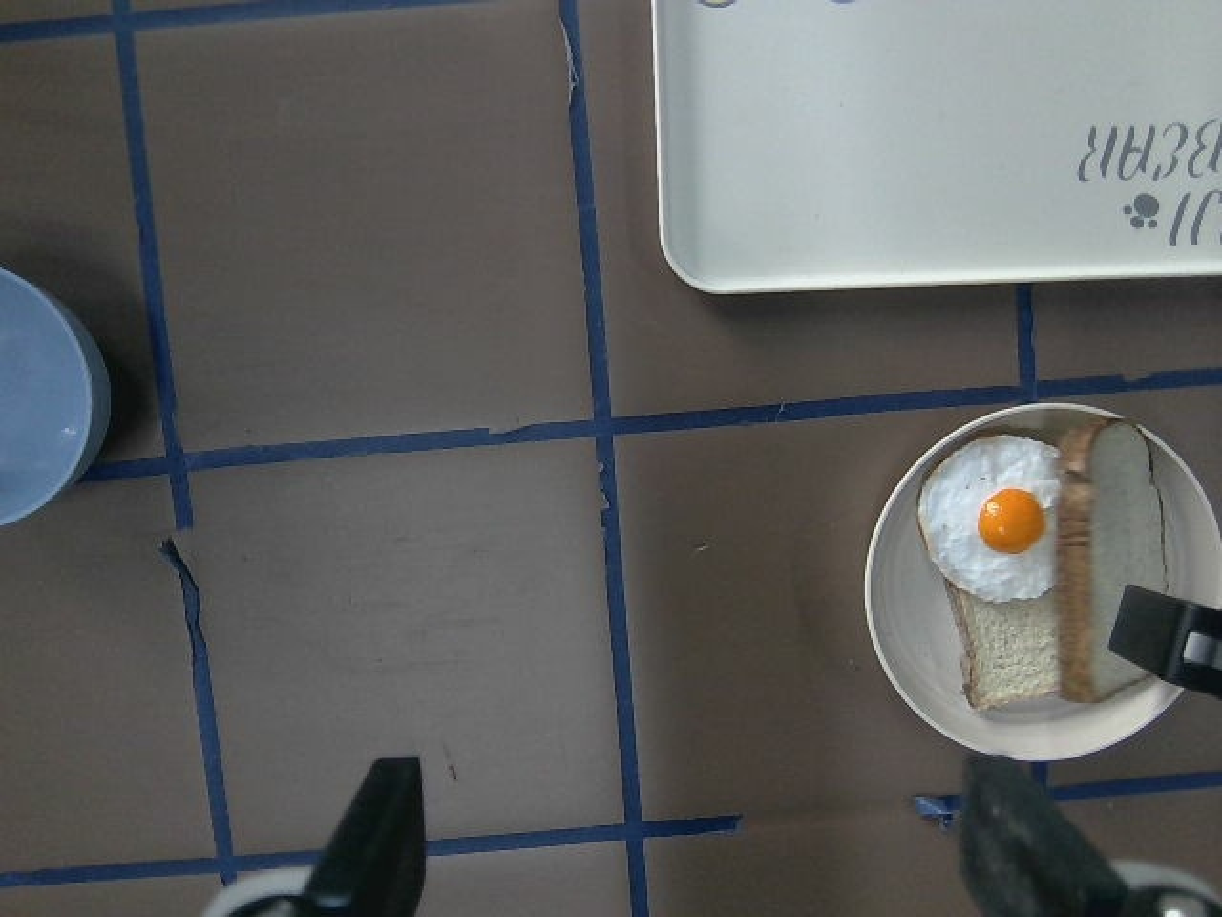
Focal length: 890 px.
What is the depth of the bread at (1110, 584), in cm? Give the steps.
Real span ≈ 15.3 cm
Edges: (1110, 419), (1110, 694)
Span in pixels = 694 - 419 = 275 px
Depth = focal length · real span / span in pixels = 890 · 15.3 / 275 = 49.5 cm
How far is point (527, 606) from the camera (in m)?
0.507
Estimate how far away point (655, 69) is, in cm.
46.9
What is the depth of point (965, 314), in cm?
49.5
